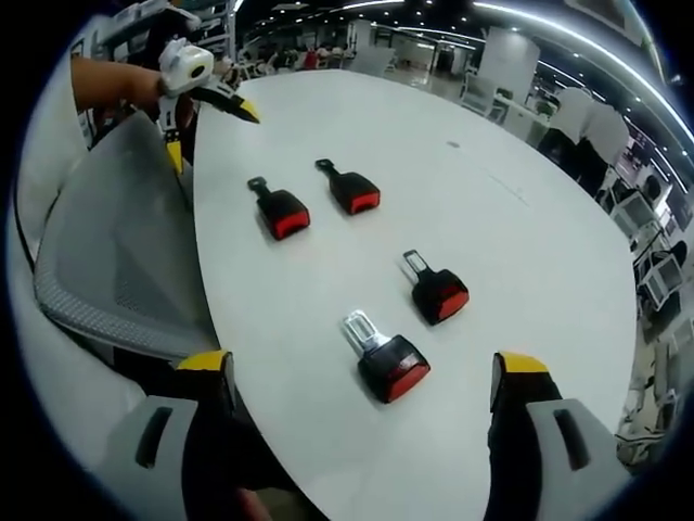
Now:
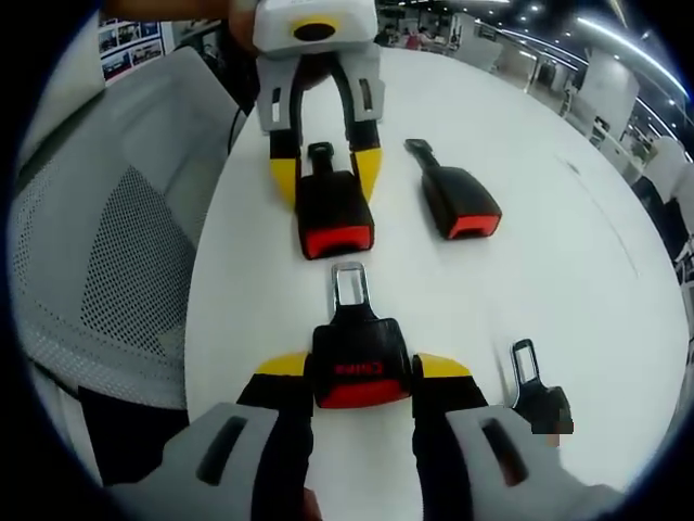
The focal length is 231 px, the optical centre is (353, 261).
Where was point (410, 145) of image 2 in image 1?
[318, 165]
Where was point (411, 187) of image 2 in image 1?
[323, 191]
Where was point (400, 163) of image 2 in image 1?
[314, 178]
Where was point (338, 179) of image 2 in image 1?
[277, 195]
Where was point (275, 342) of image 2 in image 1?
[270, 287]
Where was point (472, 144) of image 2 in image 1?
[363, 151]
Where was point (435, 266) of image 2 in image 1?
[347, 229]
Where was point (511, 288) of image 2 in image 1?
[398, 230]
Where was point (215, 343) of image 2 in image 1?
[233, 302]
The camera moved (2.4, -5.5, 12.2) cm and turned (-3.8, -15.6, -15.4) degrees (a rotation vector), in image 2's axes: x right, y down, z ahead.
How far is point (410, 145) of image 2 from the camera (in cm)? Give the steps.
Match in image 1: (318, 165)
Lens distortion: too large to triangulate
Depth by eye ≈ 24.7 cm
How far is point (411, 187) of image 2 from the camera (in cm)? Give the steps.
Match in image 1: (323, 191)
Lens distortion: small
Corrected for the turn = (323, 191) rotated by (3.8, 15.6, 15.4) degrees = (408, 176)
Shift in y = 176 - 187 = -11 px
Pixels from centre = 176 - 261 = -85 px
Depth = (focal length × move down - pixels from centre × move ahead) / shift = (231 × (-5.5) - (-85) × 12.2) / (-11) = (-1270.5 - (-1037)) / (-11) = -233.5 / (-11) = 21.2 cm
